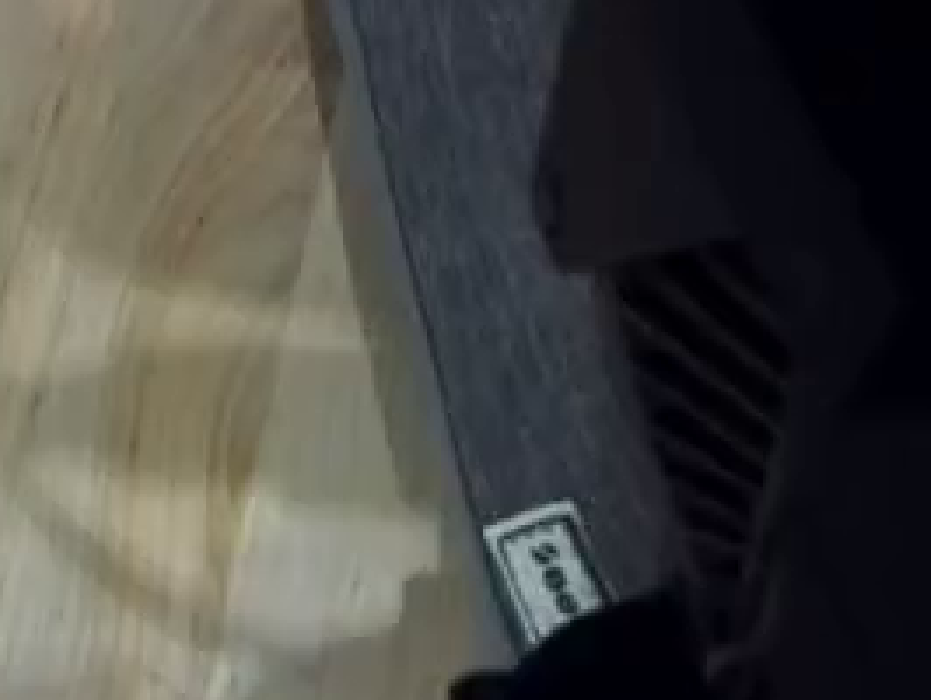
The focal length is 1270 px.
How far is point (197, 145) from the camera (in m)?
0.271
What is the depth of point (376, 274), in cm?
26.9
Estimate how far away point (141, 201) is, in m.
0.270
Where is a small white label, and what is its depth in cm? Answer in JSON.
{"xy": [540, 568], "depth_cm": 22.1}
